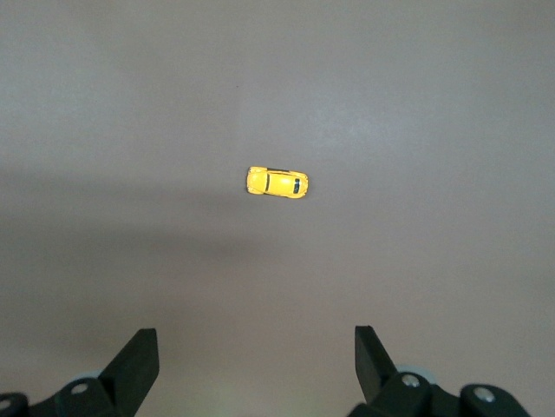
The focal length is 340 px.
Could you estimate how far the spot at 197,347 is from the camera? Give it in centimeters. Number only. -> 64.9
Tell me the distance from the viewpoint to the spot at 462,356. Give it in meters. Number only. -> 0.641
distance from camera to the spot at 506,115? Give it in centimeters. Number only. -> 56.8
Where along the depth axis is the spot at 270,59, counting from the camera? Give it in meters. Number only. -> 0.562
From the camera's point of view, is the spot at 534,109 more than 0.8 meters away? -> No.
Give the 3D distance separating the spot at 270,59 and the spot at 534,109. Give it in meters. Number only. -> 0.457
